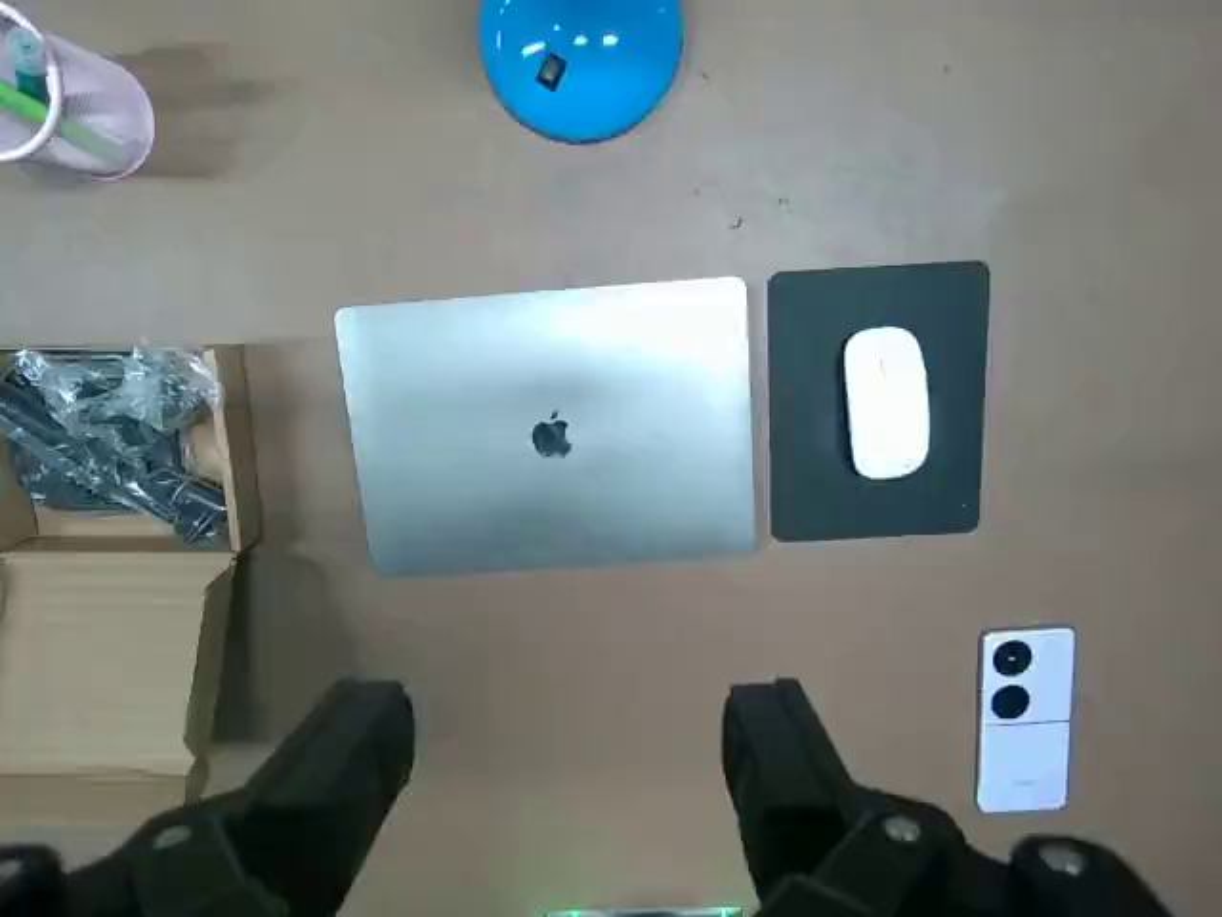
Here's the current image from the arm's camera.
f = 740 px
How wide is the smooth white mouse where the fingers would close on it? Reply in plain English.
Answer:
I'd estimate 6.0 cm.
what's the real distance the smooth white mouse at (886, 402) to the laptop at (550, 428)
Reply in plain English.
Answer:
Around 25.0 cm, point to point.
